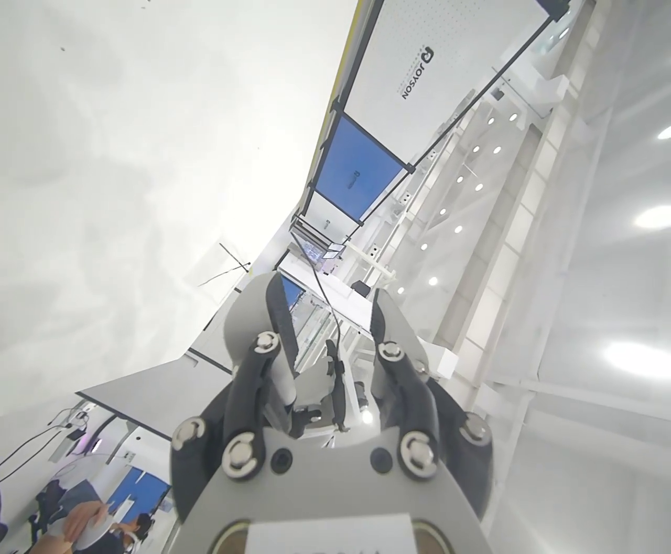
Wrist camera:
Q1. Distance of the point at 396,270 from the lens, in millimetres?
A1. 7017mm

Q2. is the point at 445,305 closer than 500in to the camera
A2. yes

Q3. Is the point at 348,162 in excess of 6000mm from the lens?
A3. no

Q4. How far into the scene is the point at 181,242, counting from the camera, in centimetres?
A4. 28.9cm

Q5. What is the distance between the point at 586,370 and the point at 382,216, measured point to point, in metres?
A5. 5.442m

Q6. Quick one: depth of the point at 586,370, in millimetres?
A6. 3741mm

